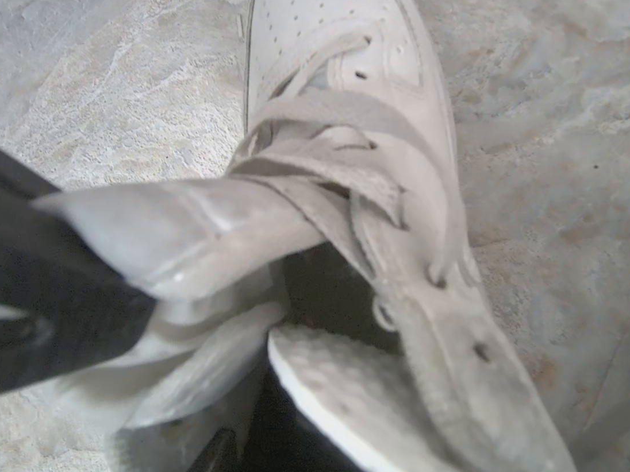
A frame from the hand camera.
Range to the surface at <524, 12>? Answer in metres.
0.200 m.
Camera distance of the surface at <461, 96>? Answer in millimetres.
201 mm.
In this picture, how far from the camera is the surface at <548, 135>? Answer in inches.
7.2 in.
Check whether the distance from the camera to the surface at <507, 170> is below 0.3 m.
Yes.
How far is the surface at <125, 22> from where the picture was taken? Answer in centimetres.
28.9 cm.
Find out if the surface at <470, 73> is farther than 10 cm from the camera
Yes.
